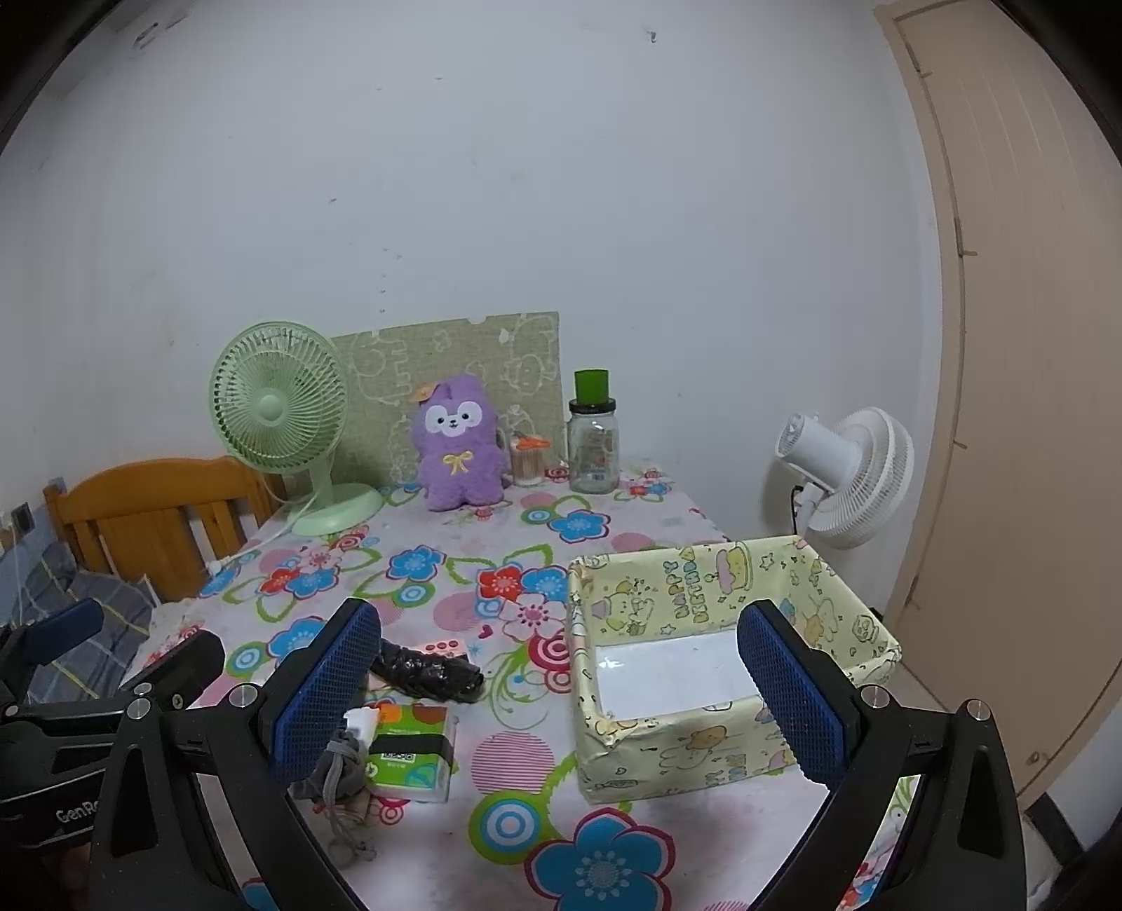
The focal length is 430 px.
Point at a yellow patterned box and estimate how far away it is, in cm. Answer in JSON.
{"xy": [632, 605], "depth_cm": 32.3}
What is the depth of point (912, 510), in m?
0.957
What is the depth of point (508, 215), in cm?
63.0
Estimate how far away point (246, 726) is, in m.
0.053
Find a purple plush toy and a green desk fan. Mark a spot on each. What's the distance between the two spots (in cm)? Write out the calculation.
Purple plush toy: at (461, 466), depth ≈ 63.3 cm
Green desk fan: at (278, 380), depth ≈ 46.6 cm
Gap across the image ≈ 24.4 cm
Depth gap = 63.3 - 46.6 = 16.7 cm
Straight-line distance = √(gap across the image² + depth gap²) = √(24.4² + 16.7²) = 29.6 cm
